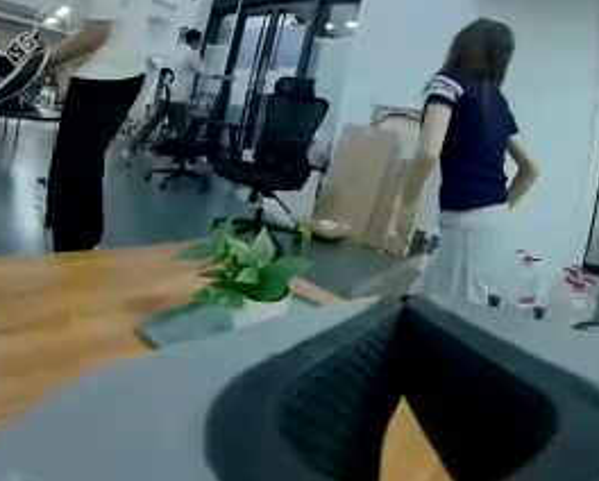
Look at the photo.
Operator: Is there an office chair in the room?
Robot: Yes, there is.
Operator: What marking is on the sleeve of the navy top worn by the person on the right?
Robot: White stripes
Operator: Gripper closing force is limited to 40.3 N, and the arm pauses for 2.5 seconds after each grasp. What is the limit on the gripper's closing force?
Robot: The gripper's closing force is limited to 40.3 N.
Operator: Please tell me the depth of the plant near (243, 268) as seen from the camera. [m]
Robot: roughly 0.59 meters
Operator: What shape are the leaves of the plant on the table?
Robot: The leaves are broad with pointed tips, a bit like hearts.
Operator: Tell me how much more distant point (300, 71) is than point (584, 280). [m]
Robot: roughly 2.25 meters
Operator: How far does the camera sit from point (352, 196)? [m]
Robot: roughly 2.92 meters
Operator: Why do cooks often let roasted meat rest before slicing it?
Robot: Resting helps the meat hold on to its juices when it is cut.
